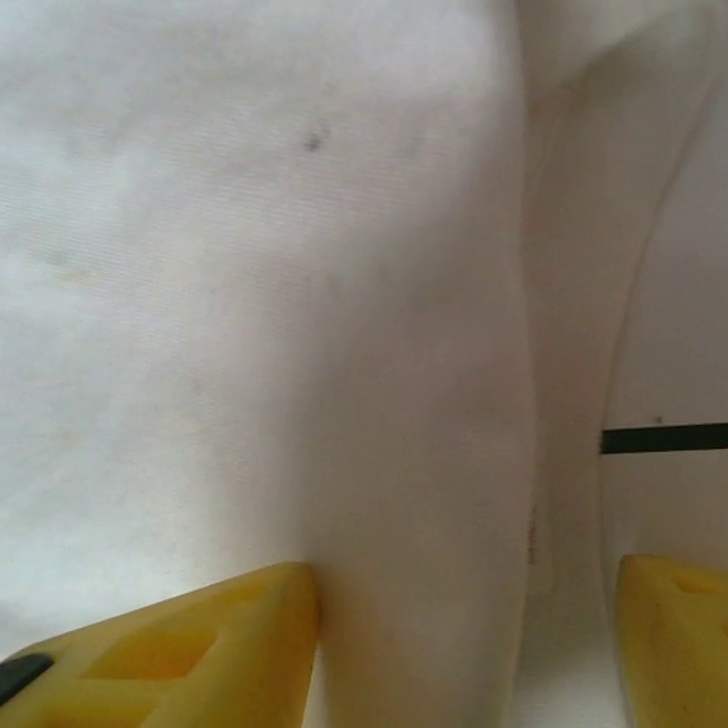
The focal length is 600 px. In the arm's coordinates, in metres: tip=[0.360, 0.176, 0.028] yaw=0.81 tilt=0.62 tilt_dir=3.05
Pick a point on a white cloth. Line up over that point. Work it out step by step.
White cloth: pixel (288, 243)
Spot straight below the gripper: (471, 586)
Error right in the image ~ -0.028 m
Error up in the image ~ 0.056 m
Image right, in the arm's axes = (cos(yaw), sin(yaw)) = (cos(0.81), sin(0.81)) = (0.689, 0.724)
Image up, in the arm's axes = (-sin(yaw), cos(yaw)) = (-0.724, 0.689)
Move = error right * image right + error up * image up = -0.028 * (0.689, 0.724) + 0.056 * (-0.724, 0.689) = (-0.060, 0.018) m
New position = tip + move = (0.360, 0.176) + (-0.060, 0.018) = (0.300, 0.194) m
Length of the move = sqrt((-0.060)**2 + 0.018**2) = 0.063 m
Lined up before moving (within 0.02 m)? 0.063 >= 0.02, so no
